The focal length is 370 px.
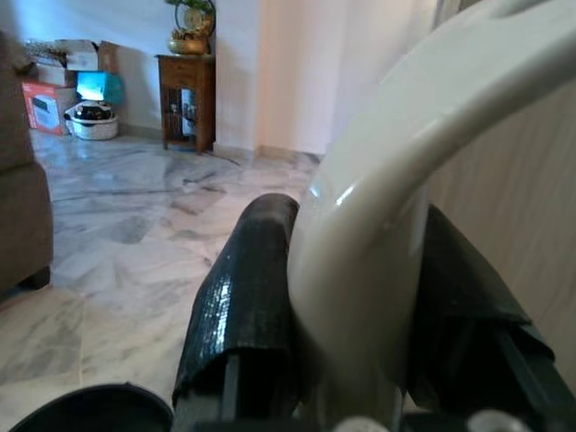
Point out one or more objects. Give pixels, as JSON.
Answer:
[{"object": "curved white dustpan handle", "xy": [400, 180]}]

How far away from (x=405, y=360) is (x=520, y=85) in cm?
4.7

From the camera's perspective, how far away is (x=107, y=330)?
42.67 inches

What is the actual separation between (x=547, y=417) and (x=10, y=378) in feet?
3.882

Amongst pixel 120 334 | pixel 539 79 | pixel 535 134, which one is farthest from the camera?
pixel 120 334

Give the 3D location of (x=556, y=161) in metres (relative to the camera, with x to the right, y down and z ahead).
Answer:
(0.454, -0.092, 0.628)

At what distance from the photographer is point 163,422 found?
638 mm

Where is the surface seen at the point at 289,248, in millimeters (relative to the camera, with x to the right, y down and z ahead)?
(0, 5, 61)

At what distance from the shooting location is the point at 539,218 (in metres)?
0.674

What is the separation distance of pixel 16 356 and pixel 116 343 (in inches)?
9.48

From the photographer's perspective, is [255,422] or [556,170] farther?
[556,170]

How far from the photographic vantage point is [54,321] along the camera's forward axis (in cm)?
110.3

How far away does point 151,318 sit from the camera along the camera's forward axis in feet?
3.752

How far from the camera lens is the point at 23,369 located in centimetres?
94.7

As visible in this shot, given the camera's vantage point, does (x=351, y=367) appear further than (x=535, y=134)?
No

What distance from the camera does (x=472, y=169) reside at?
2.239 feet

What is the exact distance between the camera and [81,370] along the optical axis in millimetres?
956

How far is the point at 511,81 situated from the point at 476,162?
699mm
